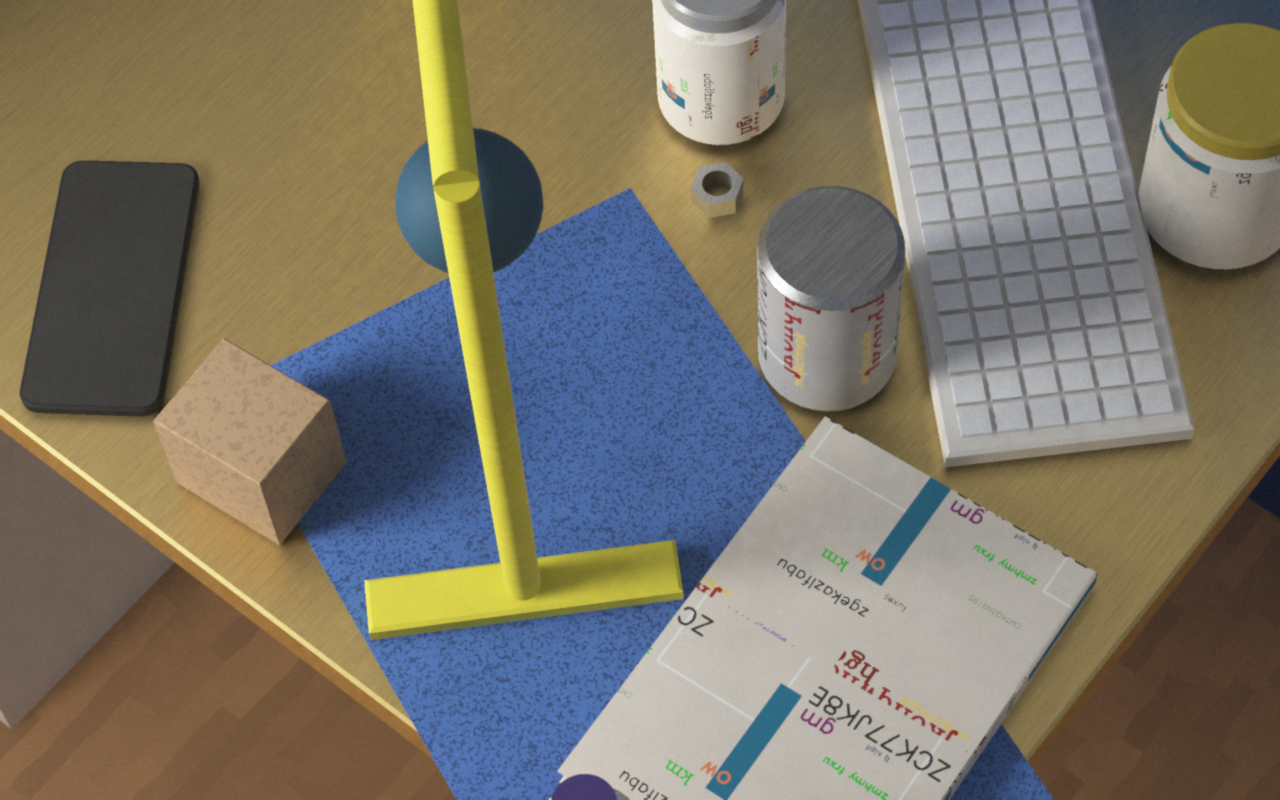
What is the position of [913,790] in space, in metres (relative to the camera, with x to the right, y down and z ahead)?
(0.132, 0.189, 1.378)

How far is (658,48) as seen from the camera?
1545 millimetres

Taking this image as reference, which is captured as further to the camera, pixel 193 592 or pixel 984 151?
pixel 193 592

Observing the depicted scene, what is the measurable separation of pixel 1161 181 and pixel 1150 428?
133mm

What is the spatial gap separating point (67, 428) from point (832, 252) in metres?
0.42

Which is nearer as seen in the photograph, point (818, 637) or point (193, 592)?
point (818, 637)

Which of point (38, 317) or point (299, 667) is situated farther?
point (299, 667)

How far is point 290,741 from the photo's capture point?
220.1cm

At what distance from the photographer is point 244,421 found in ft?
4.71

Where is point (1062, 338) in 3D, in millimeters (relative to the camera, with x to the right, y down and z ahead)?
(223, -32, 1500)

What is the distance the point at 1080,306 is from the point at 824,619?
9.09 inches

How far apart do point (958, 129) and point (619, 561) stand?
12.61 inches

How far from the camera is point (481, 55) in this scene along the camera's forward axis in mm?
1628

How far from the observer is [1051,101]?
157.6 cm

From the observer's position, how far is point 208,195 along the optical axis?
5.205 feet

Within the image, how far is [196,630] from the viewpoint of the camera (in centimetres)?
225.1

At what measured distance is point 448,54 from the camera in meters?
1.15

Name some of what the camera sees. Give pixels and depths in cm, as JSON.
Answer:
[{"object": "phone", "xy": [110, 289], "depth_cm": 154.8}, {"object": "box", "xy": [251, 441], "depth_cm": 142.8}]
